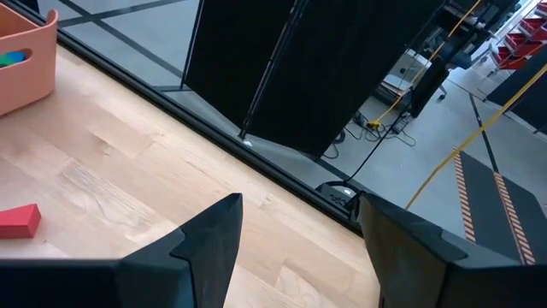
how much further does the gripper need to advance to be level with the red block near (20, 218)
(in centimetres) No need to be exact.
about 14 cm
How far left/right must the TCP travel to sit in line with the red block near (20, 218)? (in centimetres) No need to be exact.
27 cm to the left
